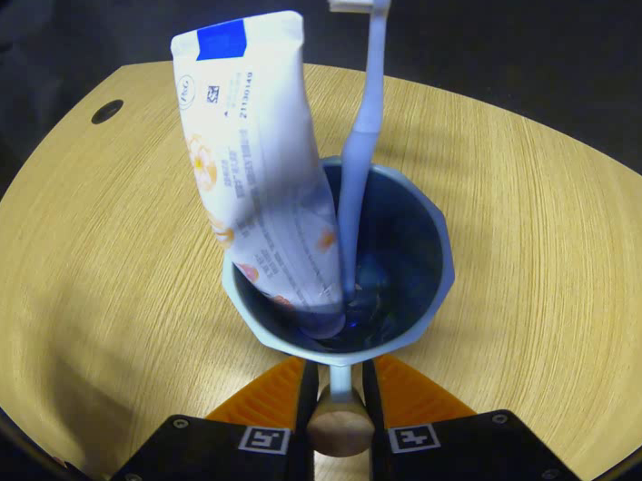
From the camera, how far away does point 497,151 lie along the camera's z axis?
0.840 feet

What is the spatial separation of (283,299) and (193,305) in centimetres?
15.0

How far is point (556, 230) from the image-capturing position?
0.723 feet

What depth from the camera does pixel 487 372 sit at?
7.14 inches

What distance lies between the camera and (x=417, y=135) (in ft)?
0.87

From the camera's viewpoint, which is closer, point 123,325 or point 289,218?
point 289,218

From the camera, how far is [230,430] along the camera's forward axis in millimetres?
69

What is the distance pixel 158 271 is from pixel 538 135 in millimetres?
441

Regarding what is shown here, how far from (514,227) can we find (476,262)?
0.06 m

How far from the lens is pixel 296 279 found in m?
0.10

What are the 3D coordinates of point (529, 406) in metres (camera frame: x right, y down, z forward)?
(0.174, 0.166, 0.161)

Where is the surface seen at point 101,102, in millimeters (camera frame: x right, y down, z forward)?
(-370, -250, 326)

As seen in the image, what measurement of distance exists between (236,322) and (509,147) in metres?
0.33

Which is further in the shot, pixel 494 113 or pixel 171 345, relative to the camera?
pixel 494 113

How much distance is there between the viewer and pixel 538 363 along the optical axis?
17.6 centimetres

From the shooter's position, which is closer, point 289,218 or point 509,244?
point 289,218

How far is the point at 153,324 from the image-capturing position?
20.9 centimetres

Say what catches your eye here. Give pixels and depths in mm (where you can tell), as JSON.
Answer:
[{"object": "wooden desktop", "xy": [567, 254], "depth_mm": 210}, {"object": "toothbrush", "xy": [372, 101]}, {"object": "toothpaste", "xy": [254, 162]}]
